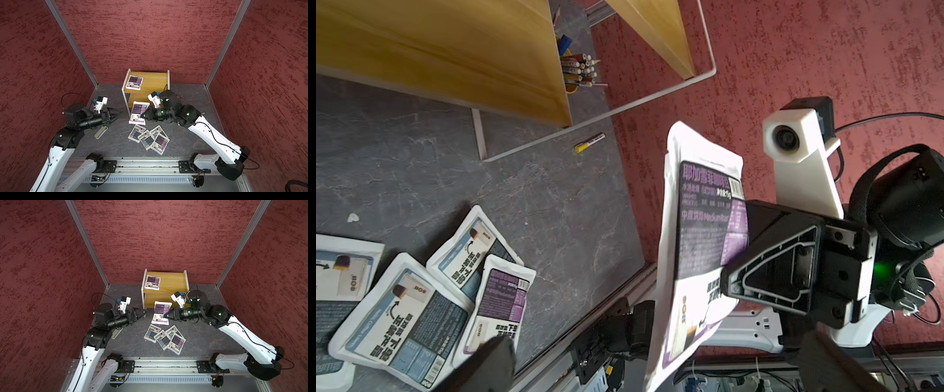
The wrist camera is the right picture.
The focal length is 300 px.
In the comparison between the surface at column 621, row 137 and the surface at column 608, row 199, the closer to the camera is the surface at column 608, row 199.
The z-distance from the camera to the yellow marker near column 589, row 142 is 716 mm.
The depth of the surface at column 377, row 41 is 222 mm.
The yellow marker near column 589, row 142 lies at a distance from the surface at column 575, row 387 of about 460 mm.
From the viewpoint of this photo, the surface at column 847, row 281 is 199 mm away.
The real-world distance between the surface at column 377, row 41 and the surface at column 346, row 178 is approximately 177 mm.
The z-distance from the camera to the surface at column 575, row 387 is 535 mm.
